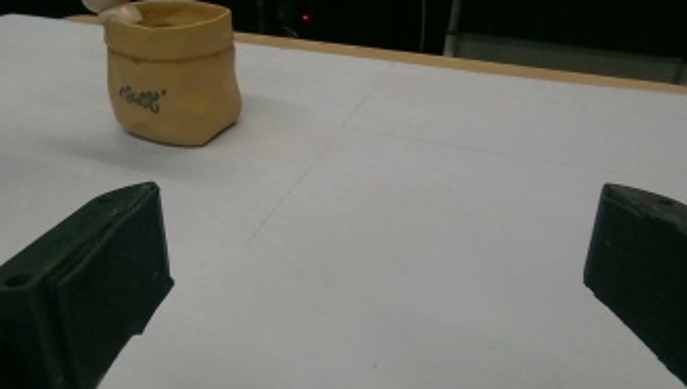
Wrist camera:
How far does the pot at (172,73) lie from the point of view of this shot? Approx. 261 millimetres.
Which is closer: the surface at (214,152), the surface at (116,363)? The surface at (116,363).
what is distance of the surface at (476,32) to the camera Approx. 1650 millimetres.
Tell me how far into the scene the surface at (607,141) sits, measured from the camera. Approx. 308 millimetres.
